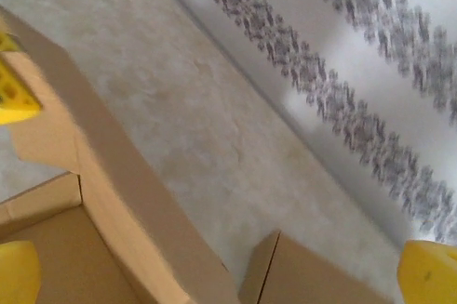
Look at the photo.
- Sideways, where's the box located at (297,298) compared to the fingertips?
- right: 7.6 cm
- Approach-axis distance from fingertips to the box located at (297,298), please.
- approx. 17.1 cm
